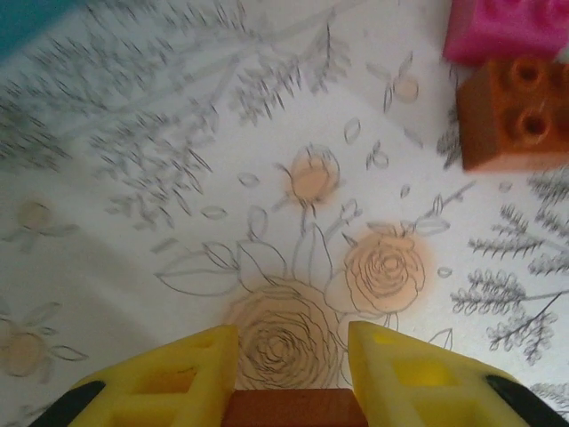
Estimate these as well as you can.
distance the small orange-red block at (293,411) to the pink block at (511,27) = 125 mm
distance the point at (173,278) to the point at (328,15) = 108 mm
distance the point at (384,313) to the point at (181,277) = 66 mm
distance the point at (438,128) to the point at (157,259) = 106 mm
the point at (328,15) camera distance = 126 mm
